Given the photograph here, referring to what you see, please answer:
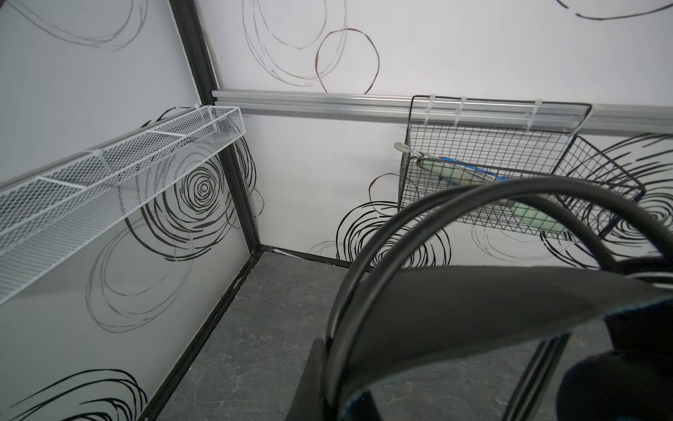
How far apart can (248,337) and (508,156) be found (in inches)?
24.73

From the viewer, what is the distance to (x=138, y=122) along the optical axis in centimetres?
39.8

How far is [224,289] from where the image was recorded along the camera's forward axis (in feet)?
2.182

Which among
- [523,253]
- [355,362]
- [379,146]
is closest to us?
[355,362]

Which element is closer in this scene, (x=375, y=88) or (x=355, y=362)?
(x=355, y=362)

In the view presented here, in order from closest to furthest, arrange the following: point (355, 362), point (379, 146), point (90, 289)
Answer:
point (355, 362) → point (90, 289) → point (379, 146)

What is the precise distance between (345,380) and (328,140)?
51.2 cm

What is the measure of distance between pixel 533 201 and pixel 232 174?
24.78 inches

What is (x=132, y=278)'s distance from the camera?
423 millimetres

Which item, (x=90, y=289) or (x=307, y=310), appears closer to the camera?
(x=90, y=289)

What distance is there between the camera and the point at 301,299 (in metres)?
0.599

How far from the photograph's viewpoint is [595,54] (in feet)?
1.120

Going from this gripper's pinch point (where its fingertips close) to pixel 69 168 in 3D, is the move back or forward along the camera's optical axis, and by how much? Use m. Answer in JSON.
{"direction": "forward", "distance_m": 0.202}

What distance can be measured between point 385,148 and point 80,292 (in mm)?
573

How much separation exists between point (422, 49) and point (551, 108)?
217mm

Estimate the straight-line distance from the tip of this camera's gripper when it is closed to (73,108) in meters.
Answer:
0.455

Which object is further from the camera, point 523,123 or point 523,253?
point 523,253

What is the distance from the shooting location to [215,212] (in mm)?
601

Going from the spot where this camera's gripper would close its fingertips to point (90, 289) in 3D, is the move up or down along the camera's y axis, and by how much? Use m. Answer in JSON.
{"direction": "down", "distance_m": 0.058}

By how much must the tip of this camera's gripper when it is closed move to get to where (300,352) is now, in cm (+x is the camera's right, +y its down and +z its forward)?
(-7.2, 22.5, 40.9)

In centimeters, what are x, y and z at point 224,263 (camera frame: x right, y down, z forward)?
(-30.7, 12.9, 65.8)

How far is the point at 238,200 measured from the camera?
0.654 meters

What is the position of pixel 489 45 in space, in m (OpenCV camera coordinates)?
(0.244, -0.247, 0.367)

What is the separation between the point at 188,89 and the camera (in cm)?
47.9

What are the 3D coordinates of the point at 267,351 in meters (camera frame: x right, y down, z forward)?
(-0.144, 0.276, 0.504)

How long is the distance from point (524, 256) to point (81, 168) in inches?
33.07

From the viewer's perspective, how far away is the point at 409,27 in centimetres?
38.2
